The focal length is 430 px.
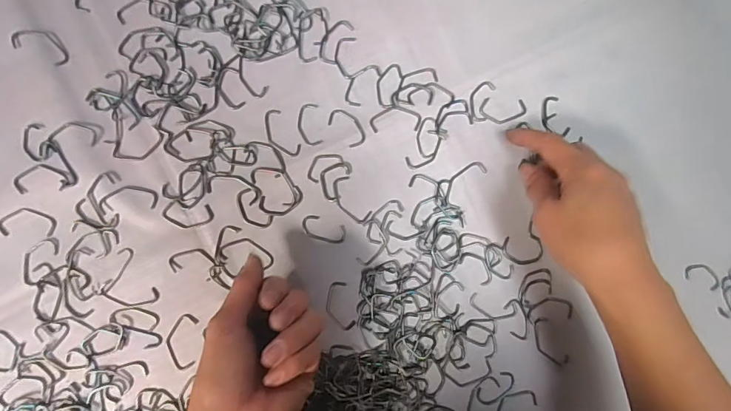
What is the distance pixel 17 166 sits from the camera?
0.321 m

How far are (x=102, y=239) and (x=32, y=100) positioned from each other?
117 millimetres

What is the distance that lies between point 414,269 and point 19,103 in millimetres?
329

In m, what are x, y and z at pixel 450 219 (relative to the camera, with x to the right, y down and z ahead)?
(0.070, 0.011, 0.353)

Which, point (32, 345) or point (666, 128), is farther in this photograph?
point (666, 128)

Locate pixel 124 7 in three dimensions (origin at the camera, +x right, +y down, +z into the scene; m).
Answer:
(-0.186, -0.153, 0.333)

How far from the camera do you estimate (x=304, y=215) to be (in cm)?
34.5

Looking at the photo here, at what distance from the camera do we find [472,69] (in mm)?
355

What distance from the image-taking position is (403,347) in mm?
347

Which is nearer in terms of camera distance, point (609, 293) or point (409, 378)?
point (609, 293)

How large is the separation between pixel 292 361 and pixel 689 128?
14.84 inches

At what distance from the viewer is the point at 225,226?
0.338 m

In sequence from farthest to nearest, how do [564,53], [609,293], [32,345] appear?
1. [564,53]
2. [32,345]
3. [609,293]

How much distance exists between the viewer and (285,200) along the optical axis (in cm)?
34.3

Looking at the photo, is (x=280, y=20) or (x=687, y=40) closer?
(x=280, y=20)

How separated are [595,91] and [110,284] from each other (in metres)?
0.422

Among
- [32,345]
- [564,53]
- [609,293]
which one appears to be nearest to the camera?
[609,293]

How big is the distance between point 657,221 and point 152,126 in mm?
425

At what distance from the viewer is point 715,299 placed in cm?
37.0

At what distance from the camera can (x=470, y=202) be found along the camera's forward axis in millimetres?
355

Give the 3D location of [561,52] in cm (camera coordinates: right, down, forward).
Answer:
(16.6, -13.0, 36.6)

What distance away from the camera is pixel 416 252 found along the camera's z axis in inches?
13.82

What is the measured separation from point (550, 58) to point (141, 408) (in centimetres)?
43.2
